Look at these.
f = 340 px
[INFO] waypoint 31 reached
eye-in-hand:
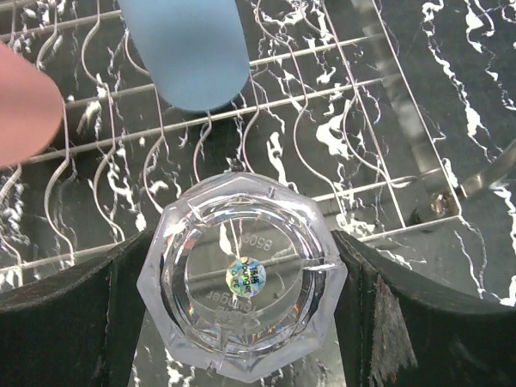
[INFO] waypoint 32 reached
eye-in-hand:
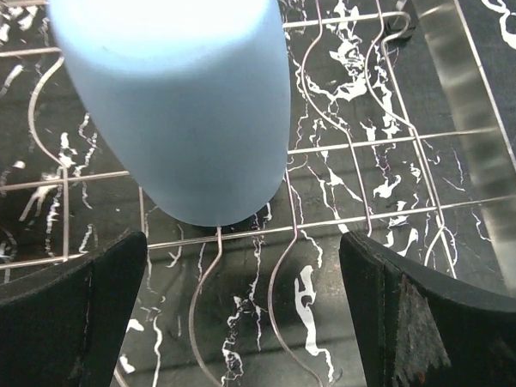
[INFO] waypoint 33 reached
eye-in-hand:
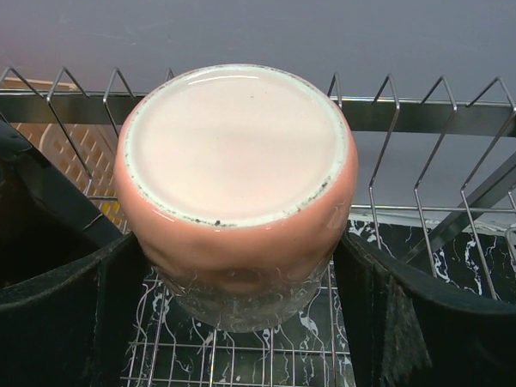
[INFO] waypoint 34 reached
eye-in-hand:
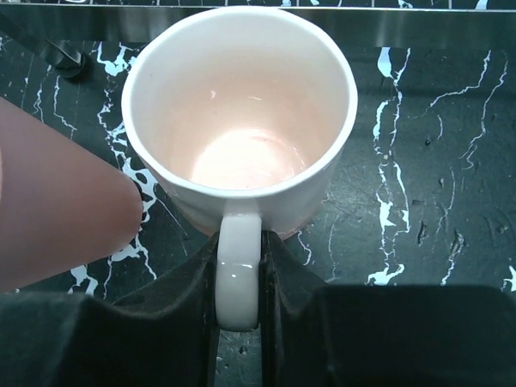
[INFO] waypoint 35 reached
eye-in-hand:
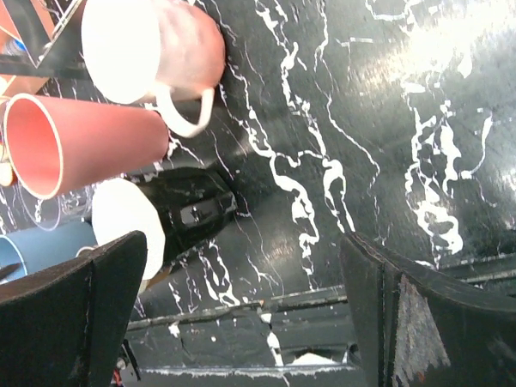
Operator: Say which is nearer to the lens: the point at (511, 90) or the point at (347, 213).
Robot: The point at (511, 90).
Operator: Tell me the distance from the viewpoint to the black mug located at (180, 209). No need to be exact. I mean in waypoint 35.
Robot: Approx. 0.26 meters.
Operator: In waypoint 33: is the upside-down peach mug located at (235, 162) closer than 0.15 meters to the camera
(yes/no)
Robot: Yes.
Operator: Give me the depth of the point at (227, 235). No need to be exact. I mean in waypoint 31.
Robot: Approx. 0.11 meters.
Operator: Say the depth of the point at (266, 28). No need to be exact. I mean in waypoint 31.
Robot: Approx. 0.34 meters.
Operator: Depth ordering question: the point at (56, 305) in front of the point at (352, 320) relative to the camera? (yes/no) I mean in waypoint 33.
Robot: Yes.
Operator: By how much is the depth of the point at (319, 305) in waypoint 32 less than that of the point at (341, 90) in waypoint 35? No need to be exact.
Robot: 0.06 meters.
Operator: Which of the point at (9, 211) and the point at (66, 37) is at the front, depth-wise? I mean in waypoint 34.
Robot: The point at (9, 211).
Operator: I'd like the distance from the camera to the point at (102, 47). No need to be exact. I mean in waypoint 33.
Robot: Approx. 0.37 meters.
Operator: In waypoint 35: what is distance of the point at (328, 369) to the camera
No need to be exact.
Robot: Approx. 0.33 meters.
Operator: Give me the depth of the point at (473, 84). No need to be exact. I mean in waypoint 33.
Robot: Approx. 0.36 meters.
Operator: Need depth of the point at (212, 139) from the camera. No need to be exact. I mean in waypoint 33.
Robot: Approx. 0.11 meters.
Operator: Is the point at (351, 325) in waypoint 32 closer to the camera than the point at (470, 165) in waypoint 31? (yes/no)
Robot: Yes.
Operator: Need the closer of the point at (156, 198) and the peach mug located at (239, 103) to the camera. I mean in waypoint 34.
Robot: The peach mug located at (239, 103).
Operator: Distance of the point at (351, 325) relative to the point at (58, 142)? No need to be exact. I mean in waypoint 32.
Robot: Approx. 0.23 meters.
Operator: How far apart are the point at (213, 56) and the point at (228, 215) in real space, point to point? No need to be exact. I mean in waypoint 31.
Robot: Approx. 0.16 meters.
